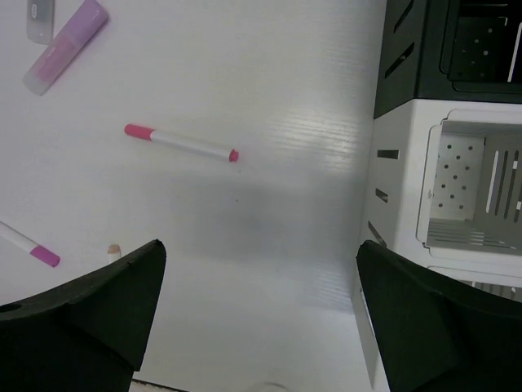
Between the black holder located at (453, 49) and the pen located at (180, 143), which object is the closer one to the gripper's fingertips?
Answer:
The black holder.
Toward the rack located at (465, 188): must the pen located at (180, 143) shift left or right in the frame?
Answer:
Right.
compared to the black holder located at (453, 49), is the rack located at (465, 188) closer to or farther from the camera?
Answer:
Farther.
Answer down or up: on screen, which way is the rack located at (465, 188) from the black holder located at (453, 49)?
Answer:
Down.
